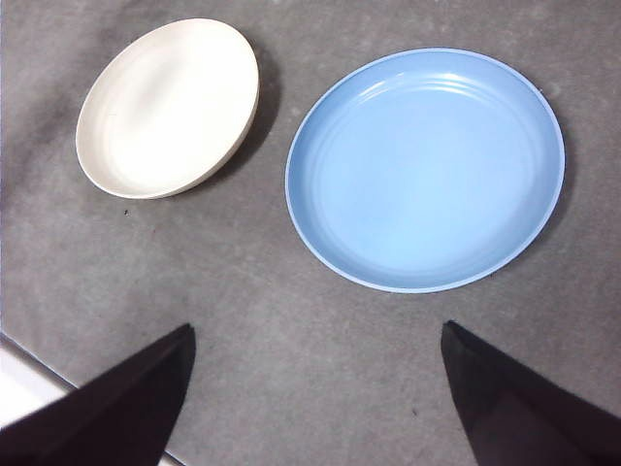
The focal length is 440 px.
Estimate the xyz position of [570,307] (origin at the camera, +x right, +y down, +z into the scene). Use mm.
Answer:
(163, 49, 284)

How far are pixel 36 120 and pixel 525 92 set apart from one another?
51.8 centimetres

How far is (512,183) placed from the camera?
0.315 metres

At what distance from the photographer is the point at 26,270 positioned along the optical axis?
435 millimetres

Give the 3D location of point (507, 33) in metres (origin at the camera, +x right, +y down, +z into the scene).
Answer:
(0.159, -0.166, 0.368)

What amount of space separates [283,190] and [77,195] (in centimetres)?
22.9

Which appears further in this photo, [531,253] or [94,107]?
[94,107]

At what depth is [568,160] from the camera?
317 mm

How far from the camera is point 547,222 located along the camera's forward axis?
0.306 metres

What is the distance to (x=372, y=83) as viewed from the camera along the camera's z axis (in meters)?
0.370

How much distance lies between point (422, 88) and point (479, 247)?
0.144 meters

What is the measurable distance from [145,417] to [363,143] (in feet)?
0.996

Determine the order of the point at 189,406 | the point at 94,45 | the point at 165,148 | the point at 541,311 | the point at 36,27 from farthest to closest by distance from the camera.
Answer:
the point at 36,27 > the point at 94,45 > the point at 165,148 > the point at 189,406 > the point at 541,311

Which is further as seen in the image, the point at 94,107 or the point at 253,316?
the point at 94,107

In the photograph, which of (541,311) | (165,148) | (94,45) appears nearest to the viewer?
(541,311)

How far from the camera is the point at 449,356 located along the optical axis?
115 mm

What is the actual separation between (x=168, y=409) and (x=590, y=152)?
1.071ft

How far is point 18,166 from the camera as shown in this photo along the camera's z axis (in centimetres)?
49.4

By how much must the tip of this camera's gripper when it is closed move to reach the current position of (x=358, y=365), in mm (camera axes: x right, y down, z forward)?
(28, 65, 187)

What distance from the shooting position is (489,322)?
29.5 cm

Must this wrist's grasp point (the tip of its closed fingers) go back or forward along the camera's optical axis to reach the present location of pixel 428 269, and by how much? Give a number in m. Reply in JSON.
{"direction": "forward", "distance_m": 0.188}

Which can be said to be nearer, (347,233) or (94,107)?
(347,233)

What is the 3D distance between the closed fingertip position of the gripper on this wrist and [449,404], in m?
0.201

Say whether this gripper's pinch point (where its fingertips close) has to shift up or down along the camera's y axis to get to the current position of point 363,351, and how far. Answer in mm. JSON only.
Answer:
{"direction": "down", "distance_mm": 56}

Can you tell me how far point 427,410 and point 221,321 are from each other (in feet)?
0.555

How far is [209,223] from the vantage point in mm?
391

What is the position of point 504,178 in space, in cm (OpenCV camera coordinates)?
(13.5, -3.9, 31.9)
